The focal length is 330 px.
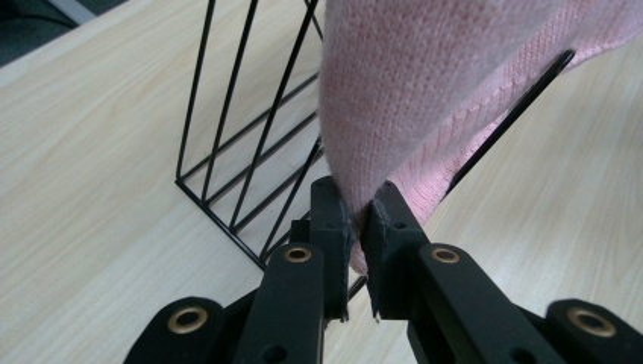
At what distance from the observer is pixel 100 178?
26.5cm

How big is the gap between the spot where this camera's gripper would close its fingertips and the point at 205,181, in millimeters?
156

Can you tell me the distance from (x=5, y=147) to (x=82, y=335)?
0.575 ft

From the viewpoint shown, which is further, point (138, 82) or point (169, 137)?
point (138, 82)

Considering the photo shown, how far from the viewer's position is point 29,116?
0.935 feet

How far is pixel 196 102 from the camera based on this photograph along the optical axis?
30.6 cm

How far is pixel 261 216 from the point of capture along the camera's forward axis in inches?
10.30

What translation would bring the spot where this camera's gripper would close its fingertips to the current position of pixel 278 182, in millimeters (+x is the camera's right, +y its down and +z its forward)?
(-46, -7, 163)

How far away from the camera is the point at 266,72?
329mm

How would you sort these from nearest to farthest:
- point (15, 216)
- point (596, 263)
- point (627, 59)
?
point (15, 216) < point (596, 263) < point (627, 59)

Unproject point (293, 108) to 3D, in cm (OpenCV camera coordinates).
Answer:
(-2.7, -7.0, 31.2)

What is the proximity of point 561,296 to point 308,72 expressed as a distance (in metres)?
0.295

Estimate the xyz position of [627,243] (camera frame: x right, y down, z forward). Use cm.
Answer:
(26.1, 5.2, 27.9)

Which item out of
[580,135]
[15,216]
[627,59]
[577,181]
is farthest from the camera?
[627,59]

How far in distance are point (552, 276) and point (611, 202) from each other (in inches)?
4.08

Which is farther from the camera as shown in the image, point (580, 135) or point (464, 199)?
point (580, 135)

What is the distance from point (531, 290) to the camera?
25.4 centimetres

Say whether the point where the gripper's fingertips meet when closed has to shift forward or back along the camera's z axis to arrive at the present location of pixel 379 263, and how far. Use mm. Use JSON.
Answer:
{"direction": "back", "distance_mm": 35}

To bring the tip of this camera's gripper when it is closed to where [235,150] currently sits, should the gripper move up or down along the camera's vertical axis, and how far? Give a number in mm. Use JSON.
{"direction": "up", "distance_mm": 35}

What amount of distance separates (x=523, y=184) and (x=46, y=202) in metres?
0.399

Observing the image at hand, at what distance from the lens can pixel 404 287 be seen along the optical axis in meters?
0.080

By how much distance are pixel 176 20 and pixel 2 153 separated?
203 mm

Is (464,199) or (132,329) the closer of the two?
(132,329)

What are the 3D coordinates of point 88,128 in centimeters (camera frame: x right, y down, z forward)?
(-20.3, -4.7, 28.5)

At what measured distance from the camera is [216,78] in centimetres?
32.1

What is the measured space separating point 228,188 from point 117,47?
20.0cm

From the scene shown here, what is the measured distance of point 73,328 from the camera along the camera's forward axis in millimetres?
217
